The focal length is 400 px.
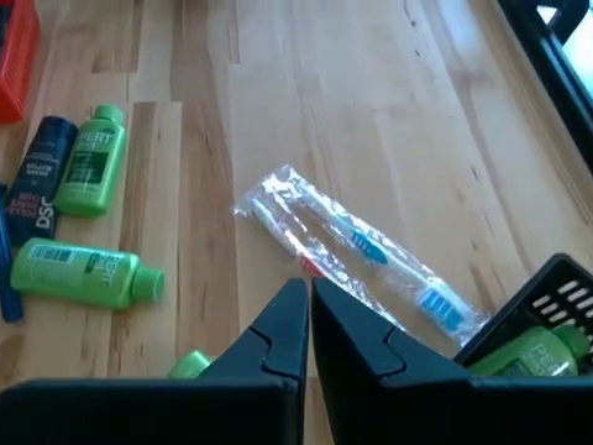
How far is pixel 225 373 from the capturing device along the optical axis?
0.06m

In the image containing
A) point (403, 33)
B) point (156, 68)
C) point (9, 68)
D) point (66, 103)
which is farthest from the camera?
point (403, 33)

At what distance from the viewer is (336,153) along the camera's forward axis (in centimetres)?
35.2

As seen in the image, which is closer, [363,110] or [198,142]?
[198,142]

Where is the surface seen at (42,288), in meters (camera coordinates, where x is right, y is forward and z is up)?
(-0.169, 0.256, -0.044)

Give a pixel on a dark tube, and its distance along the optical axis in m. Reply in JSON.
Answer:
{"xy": [46, 173], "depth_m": 0.293}

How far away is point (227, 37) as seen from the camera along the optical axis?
40.8 cm

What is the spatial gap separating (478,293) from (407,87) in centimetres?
21.0

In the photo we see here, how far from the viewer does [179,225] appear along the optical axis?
306mm

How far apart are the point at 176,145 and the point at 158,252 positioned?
10.1cm

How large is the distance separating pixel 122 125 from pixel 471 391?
344 mm

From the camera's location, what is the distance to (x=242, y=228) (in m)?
0.31

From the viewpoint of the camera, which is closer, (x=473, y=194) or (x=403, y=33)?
(x=473, y=194)

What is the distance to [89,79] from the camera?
0.37m

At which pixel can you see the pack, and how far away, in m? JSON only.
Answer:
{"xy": [368, 252], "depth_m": 0.304}

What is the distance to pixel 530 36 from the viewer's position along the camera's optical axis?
1.433 ft

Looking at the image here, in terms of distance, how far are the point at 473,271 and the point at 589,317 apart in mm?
75

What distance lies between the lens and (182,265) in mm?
291

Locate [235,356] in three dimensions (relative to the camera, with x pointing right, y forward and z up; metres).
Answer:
(-0.010, 0.063, -0.021)
